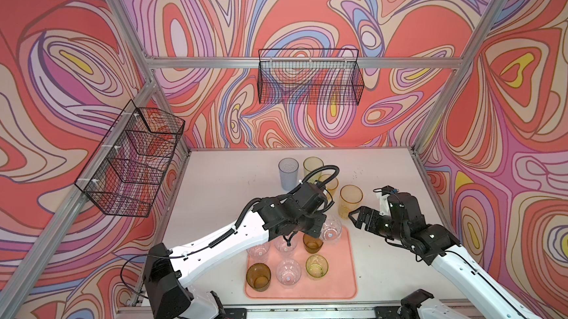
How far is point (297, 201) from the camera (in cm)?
55.0
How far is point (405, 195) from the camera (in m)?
0.602
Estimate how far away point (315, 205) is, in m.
0.557
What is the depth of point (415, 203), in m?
0.576
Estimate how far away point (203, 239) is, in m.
0.456
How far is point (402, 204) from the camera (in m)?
0.578
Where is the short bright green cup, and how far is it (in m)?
(317, 266), 0.850 m
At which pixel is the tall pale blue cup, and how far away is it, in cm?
(288, 167), 104.4 cm
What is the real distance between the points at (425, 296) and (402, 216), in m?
0.266
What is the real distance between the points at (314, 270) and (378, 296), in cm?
22.2
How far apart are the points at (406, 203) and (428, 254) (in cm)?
11.8
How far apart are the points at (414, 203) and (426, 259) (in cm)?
12.7
